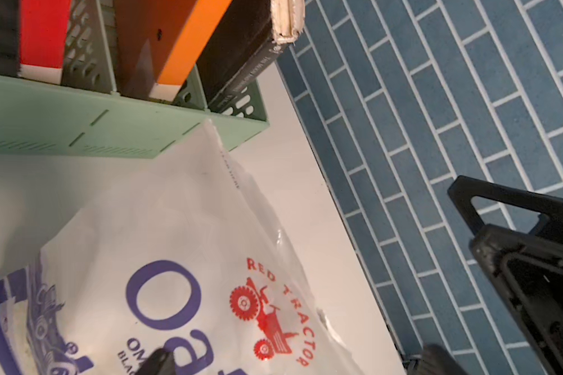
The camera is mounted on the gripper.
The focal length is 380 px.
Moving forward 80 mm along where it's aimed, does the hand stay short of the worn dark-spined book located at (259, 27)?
yes

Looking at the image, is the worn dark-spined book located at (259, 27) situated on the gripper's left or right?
left

